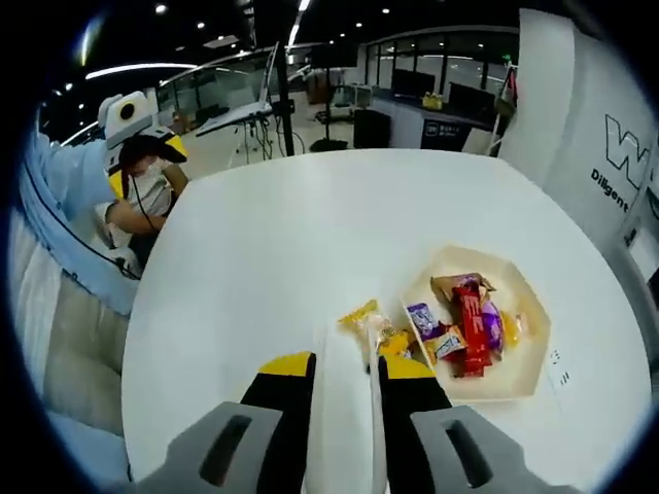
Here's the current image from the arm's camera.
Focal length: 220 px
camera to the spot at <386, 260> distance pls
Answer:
0.295 m
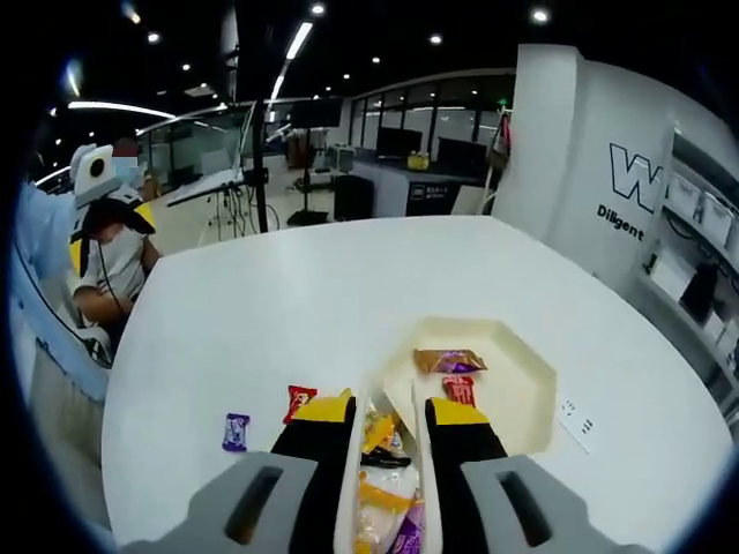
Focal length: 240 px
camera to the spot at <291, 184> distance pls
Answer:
3.871 m
